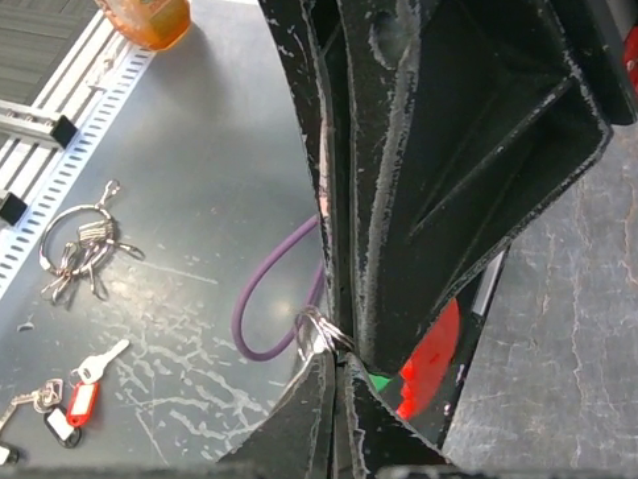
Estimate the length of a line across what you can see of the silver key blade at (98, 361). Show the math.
Physical span ≈ 5.0 cm
Opposite edges: (81, 379), (121, 339)
Apparent span = √((121 - 81)² + (379 - 339)²) = 57 px
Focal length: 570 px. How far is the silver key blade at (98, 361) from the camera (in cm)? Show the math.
Distance = focal length × physical span / apparent span = 570 × 5.0 / 57 = 50.0 cm
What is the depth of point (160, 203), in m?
0.587
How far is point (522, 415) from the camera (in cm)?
44.6
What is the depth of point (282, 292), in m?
0.522
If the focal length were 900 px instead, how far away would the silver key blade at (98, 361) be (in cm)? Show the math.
Distance = focal length × physical span / apparent span = 900 × 5.0 / 57 = 78.9 cm
